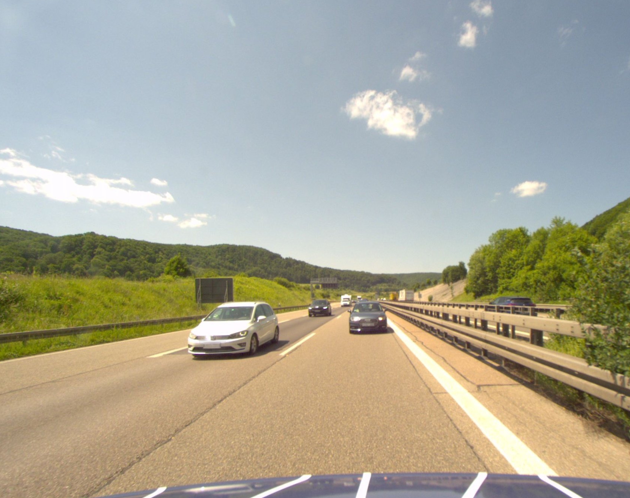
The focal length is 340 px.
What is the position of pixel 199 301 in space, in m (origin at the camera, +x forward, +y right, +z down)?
(33.82, -10.48, 5.16)

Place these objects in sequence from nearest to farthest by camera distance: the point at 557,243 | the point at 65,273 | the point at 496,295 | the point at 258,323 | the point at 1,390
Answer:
1. the point at 1,390
2. the point at 258,323
3. the point at 65,273
4. the point at 557,243
5. the point at 496,295

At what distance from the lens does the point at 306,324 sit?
2260 centimetres

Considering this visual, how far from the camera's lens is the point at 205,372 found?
831cm

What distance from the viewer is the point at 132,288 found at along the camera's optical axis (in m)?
29.8

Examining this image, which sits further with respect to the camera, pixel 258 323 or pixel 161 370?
pixel 258 323

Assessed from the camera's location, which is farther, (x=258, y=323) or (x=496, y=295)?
(x=496, y=295)

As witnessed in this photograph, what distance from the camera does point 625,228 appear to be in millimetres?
25045

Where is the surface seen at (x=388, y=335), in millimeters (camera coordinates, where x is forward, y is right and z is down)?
(13914, 3169, 3682)

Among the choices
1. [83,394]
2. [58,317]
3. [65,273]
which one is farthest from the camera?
[65,273]

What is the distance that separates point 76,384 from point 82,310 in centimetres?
1523

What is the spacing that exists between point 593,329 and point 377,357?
6.23m

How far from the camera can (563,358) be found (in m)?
5.02

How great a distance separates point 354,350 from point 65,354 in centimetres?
1058

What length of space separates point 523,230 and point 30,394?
69548 mm

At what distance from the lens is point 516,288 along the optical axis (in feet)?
156

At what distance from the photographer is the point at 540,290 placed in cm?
4067

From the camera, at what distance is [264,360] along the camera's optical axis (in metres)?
9.67

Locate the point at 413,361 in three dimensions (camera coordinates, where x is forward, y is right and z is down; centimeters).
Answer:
(814, 255, 286)

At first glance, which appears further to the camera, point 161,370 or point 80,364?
point 80,364

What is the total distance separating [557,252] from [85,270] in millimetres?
49670

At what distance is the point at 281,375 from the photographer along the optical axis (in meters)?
7.58

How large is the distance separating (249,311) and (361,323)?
510 cm
